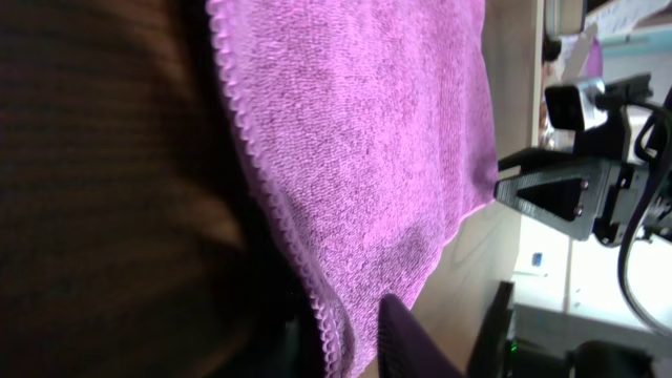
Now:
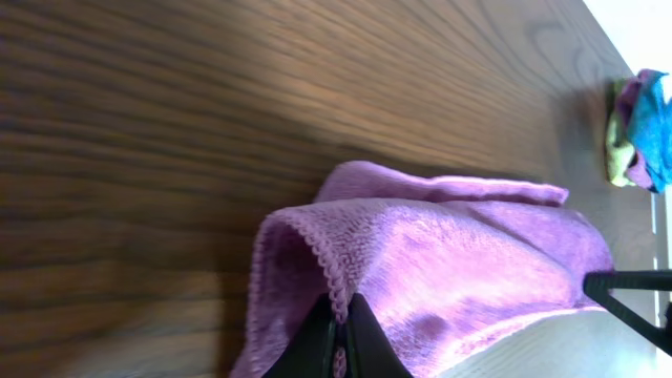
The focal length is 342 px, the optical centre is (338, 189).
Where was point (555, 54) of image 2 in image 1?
out of view
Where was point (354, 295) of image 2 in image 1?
on the gripper
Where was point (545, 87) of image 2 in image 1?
out of view
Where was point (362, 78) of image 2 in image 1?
out of view
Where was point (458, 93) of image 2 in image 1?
out of view
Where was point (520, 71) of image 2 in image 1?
out of view
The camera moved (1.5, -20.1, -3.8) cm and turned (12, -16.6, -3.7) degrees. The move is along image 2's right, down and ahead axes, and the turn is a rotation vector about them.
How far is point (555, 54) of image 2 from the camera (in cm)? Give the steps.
Match in image 1: out of view, so can't triangulate
Depth ≈ 35.3 cm
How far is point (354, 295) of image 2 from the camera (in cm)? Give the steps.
Match in image 1: it moves with the camera, so can't triangulate
Depth ≈ 8.8 cm
